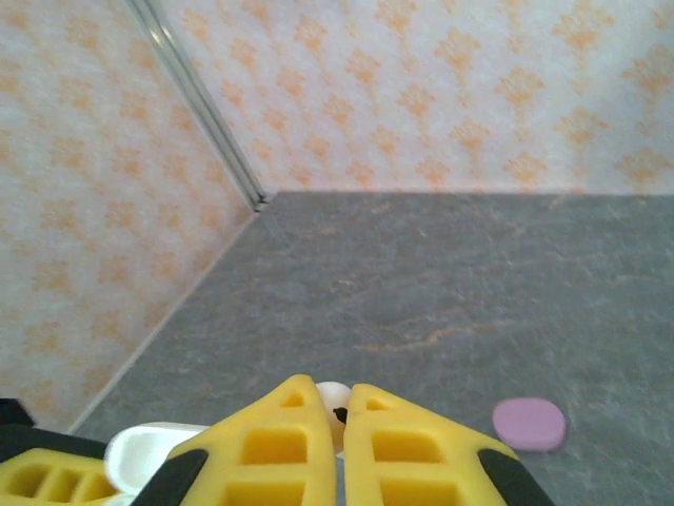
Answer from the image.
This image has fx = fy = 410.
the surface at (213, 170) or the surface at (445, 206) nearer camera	The surface at (445, 206).
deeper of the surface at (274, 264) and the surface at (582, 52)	The surface at (274, 264).
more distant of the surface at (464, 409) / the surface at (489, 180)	The surface at (489, 180).
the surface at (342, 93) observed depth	662 millimeters.
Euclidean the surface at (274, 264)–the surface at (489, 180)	379 millimeters.
